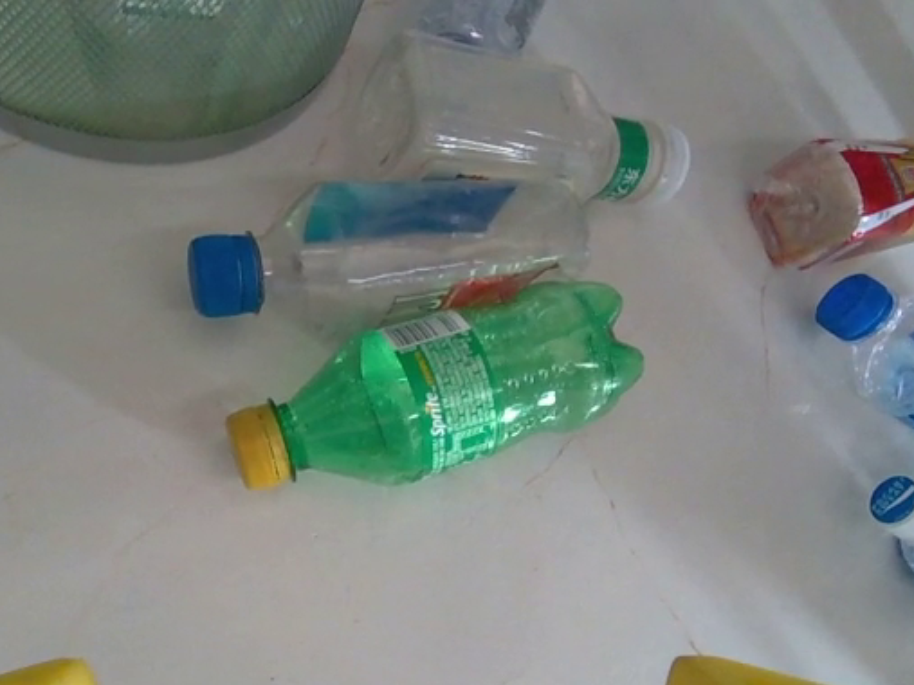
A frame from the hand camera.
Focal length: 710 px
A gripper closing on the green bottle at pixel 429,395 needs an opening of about 0.055 m.
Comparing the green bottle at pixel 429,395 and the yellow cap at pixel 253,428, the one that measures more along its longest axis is the green bottle.
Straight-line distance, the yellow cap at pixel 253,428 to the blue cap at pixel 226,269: 0.058 m.
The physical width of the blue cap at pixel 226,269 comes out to 0.026 m.
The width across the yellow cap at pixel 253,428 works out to 0.018 m.
